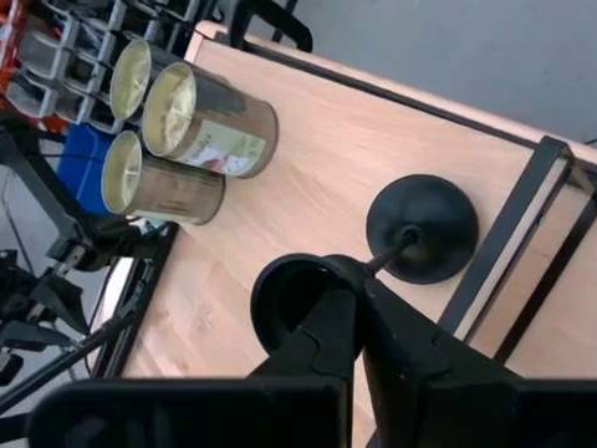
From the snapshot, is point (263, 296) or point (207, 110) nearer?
point (263, 296)

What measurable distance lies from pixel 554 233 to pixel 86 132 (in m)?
2.35

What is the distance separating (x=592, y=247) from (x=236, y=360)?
18.01 inches

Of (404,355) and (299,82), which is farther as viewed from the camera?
(299,82)

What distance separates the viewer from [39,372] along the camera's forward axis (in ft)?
2.25

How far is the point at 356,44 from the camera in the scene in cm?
155.0

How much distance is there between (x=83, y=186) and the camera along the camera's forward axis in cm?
220.7

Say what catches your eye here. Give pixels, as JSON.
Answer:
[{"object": "thin stem", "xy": [388, 255]}]

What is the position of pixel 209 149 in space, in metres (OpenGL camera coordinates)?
(-0.071, 0.059, -0.325)

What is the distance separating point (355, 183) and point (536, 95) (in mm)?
1064

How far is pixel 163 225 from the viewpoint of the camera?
0.71 metres

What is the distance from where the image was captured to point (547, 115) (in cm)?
107.2

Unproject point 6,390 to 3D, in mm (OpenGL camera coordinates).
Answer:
(-520, -297, -731)

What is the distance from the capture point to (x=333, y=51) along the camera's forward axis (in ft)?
5.33

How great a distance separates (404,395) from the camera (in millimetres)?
65

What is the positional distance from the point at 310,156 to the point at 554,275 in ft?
0.76

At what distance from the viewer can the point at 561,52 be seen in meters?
1.06
